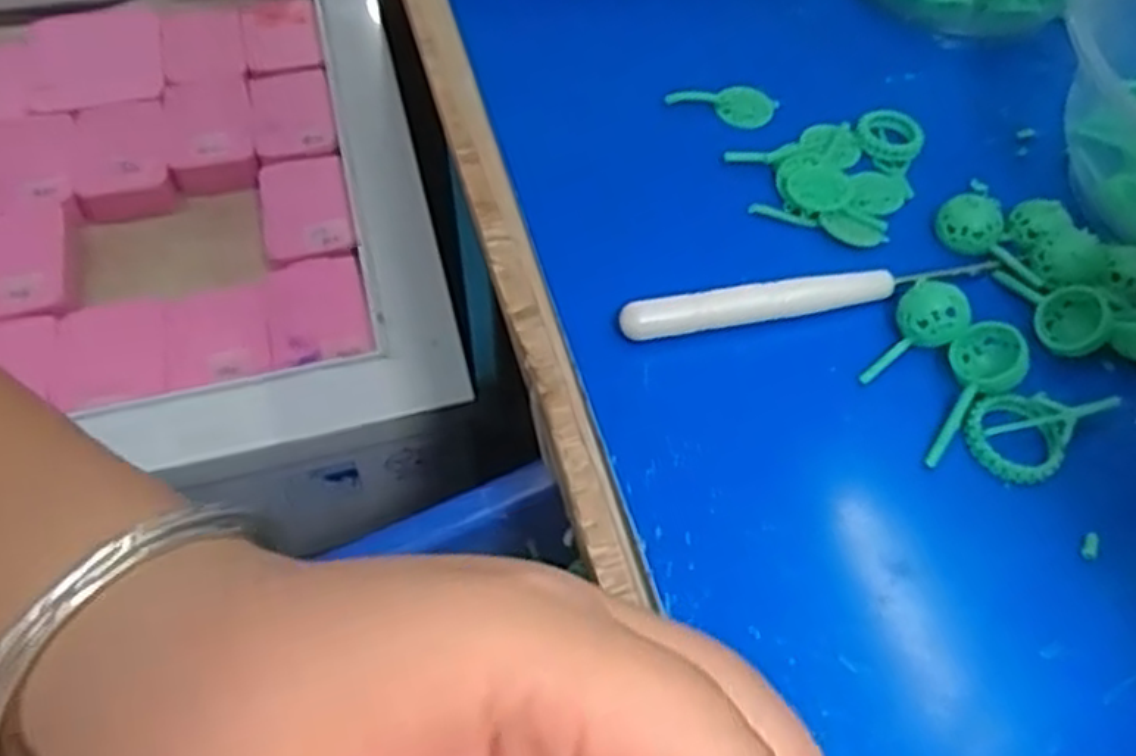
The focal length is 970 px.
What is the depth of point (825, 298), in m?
0.277
